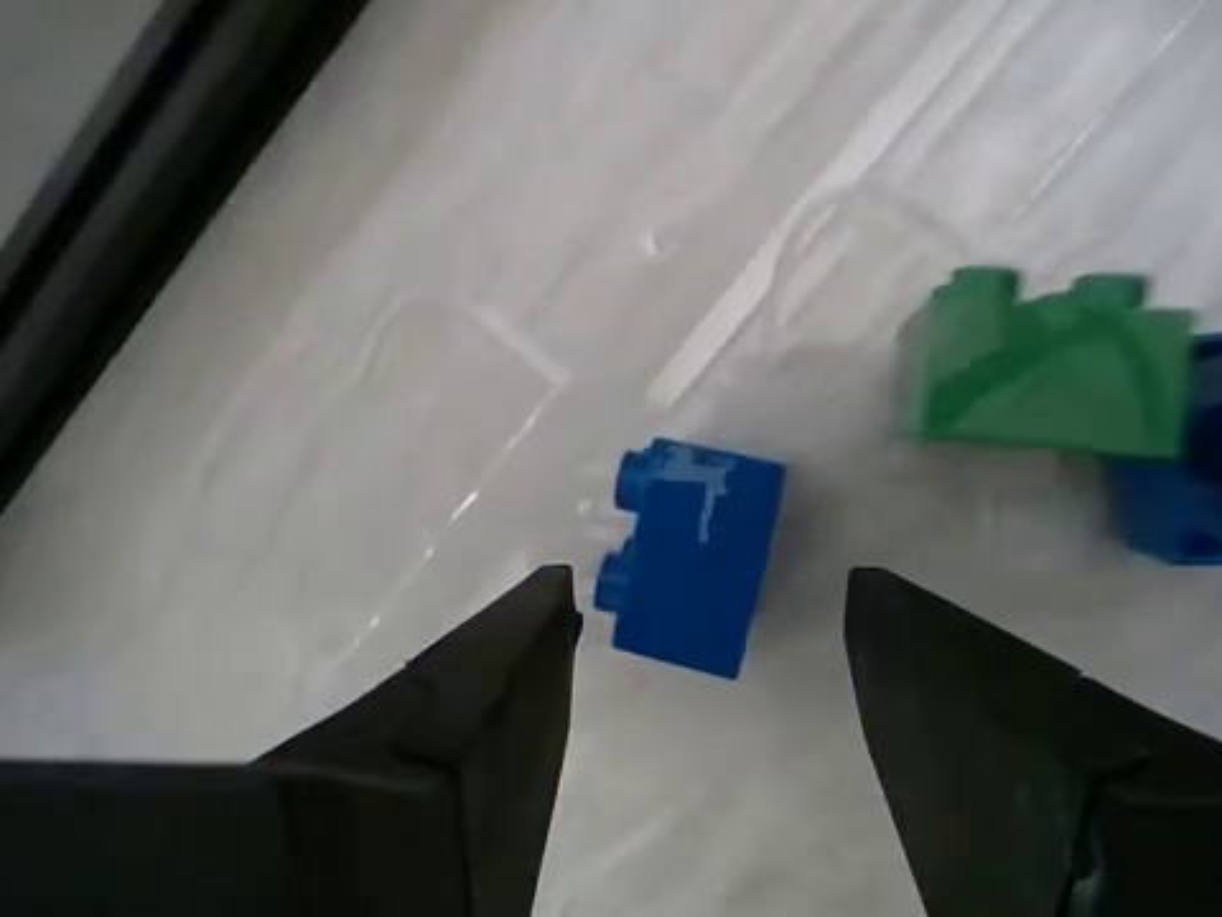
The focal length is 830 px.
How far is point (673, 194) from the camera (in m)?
0.148
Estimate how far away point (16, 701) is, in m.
0.185
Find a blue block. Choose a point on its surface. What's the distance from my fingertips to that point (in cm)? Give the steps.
Where the fingertips would meet: at (686, 610), depth ≈ 11.0 cm
Blue block: at (681, 582), depth ≈ 12.1 cm
Ahead = object depth − fingertip depth = 12.1 − 11.0 = 1.1 cm
Right of the fingertips ≈ 0.0 cm
Down from the fingertips ≈ -0.2 cm
Total distance = √(ahead² + right² + down²) = √(1.1² + 0.0² + (-0.2)²) = 1.1 cm
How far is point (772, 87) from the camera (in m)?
0.143
